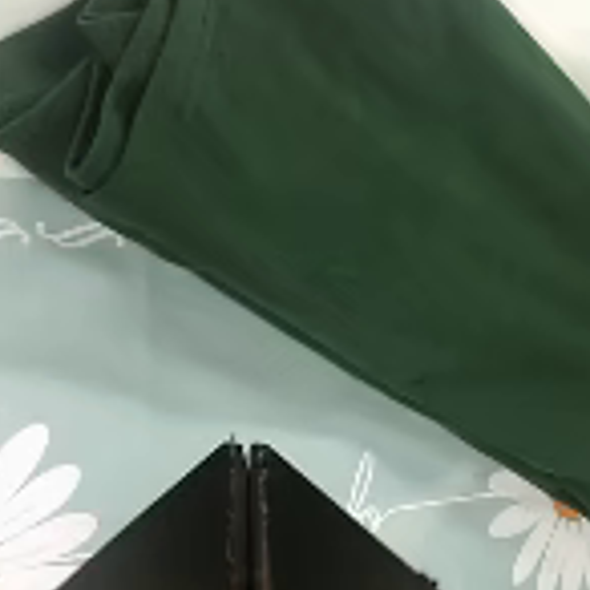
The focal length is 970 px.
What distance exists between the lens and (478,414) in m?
0.424

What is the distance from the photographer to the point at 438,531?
424 millimetres

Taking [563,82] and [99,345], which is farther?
[563,82]

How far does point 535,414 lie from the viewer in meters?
0.437

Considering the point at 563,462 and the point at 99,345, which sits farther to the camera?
the point at 563,462

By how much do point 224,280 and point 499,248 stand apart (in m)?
0.132

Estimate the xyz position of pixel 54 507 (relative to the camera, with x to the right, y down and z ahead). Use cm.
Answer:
(-8.3, 7.3, 33.1)

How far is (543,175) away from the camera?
43.6cm

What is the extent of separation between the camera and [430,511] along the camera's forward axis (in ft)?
1.382

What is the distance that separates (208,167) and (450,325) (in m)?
0.127

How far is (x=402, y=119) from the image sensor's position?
0.405 metres

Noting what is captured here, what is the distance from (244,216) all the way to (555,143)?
0.512 ft

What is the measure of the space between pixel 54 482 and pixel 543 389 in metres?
0.224

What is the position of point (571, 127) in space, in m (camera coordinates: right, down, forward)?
(0.123, -0.075, 0.439)

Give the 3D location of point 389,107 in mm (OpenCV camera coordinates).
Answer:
(39, -77, 402)

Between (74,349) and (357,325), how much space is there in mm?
117

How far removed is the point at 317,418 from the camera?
15.35 inches

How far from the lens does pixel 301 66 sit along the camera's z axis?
14.91 inches

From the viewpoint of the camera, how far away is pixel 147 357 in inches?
13.82

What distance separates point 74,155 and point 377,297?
13.6 cm
